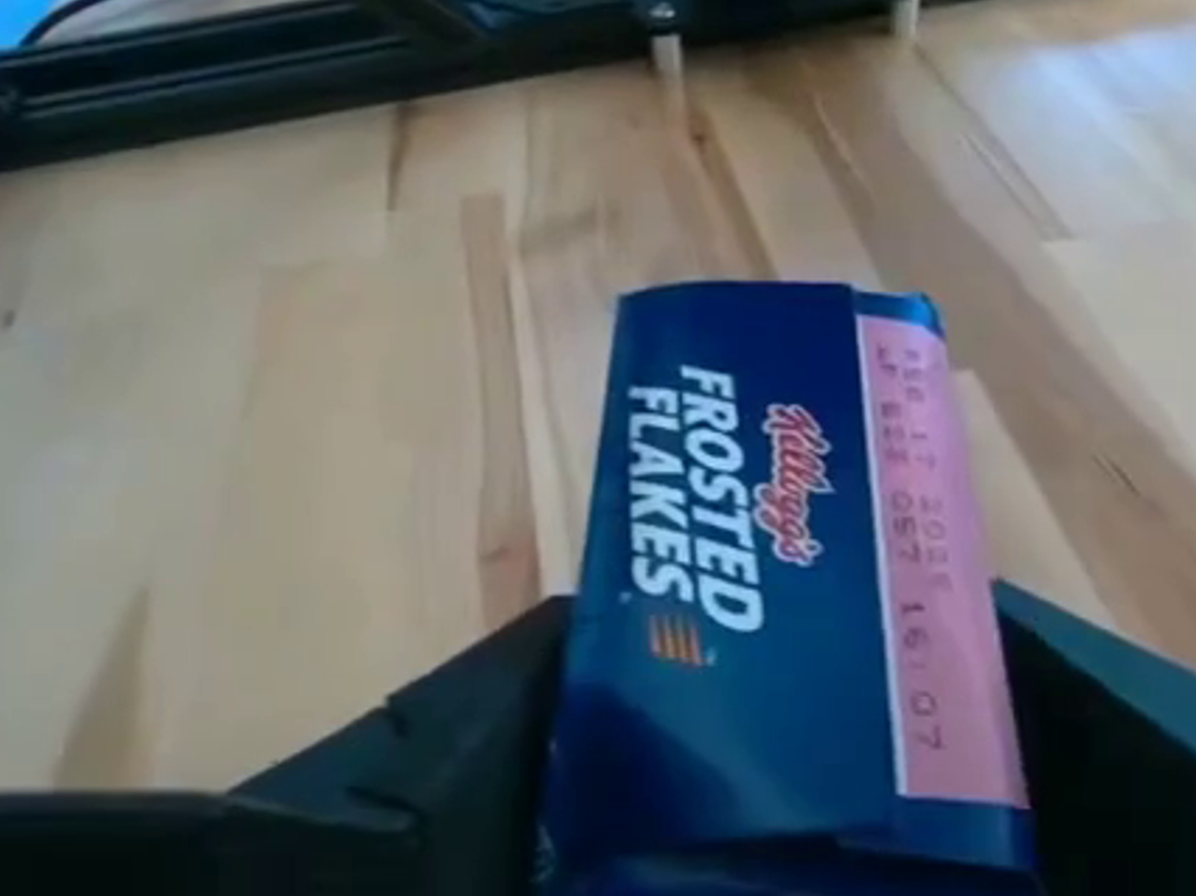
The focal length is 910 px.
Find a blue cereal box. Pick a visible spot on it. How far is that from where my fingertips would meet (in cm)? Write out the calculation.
Where the fingertips would meet: at (788, 616), depth: about 10.9 cm
Blue cereal box: at (784, 824), depth: about 7.3 cm
Ahead = object depth - fingertip depth = 7.3 - 10.9 = -3.6 cm
Right of the fingertips: about -0.4 cm
Down from the fingertips: about 1.1 cm
Total distance = sqrt(ahead^2 + right^2 + down^2) = sqrt((-3.6)^2 + (-0.4)^2 + 1.1^2) = 3.8 cm
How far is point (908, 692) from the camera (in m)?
0.08
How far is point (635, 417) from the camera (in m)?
0.10
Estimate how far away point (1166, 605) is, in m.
0.22
